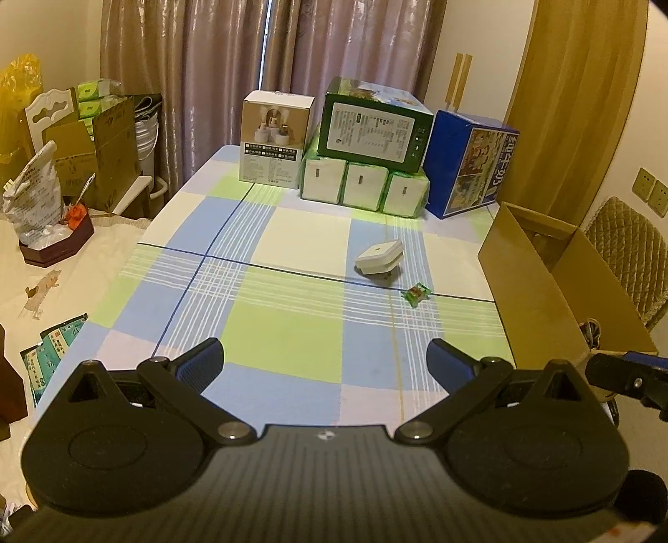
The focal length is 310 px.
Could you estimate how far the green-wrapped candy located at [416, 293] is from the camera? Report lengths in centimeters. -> Depth: 45.6 centimeters.
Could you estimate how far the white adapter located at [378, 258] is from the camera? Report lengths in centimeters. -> Depth: 44.1 centimeters.
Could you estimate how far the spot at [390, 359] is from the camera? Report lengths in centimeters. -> Depth: 37.2 centimeters.
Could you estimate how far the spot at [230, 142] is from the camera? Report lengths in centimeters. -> Depth: 154.1 centimeters.
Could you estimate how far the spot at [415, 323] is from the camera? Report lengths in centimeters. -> Depth: 42.3 centimeters.
